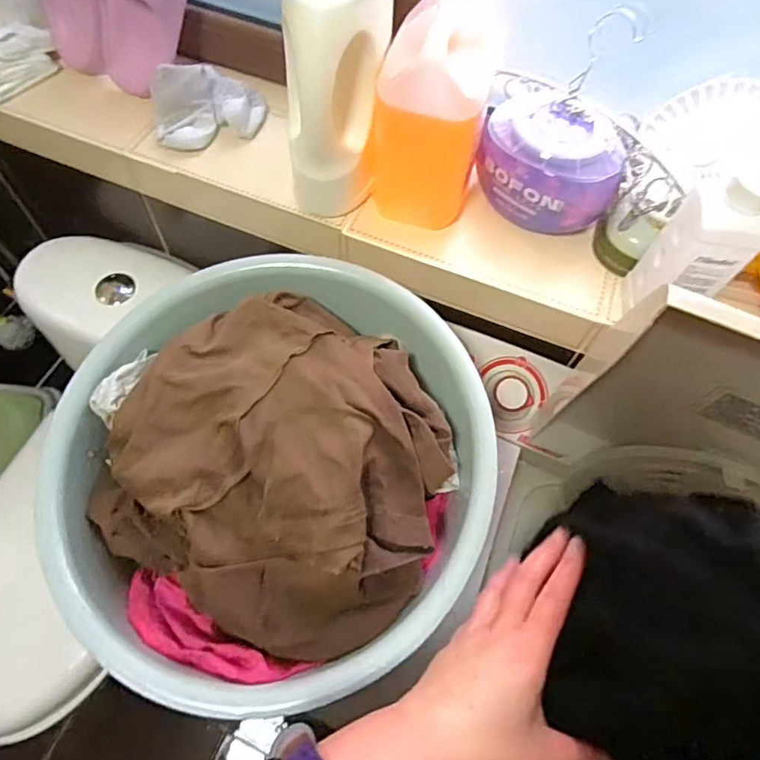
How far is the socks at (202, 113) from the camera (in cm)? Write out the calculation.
Edge pixels: (153, 109), (268, 109)
Real size ≈ 14.8 cm
Apparent size = 268 - 153 = 115 px
Focal length ≈ 560 px
Distance = focal length × real size / apparent size = 560 × 14.8 / 115 = 72.1 cm
